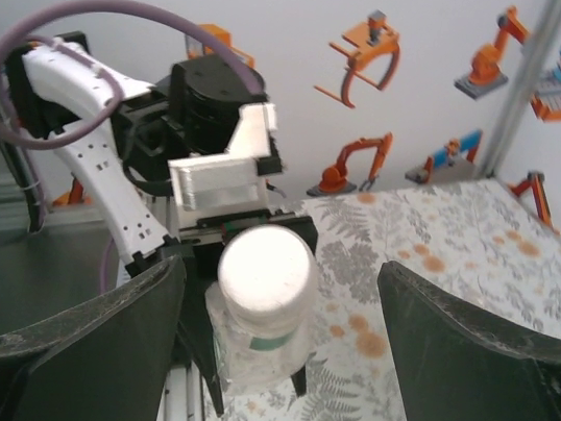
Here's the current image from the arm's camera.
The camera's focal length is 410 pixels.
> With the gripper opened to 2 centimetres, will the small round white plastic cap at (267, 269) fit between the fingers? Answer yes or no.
no
